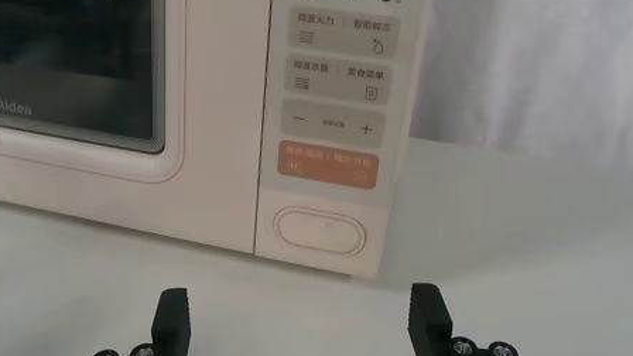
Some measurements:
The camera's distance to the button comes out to 34.5 centimeters.
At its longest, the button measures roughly 5.8 centimeters.
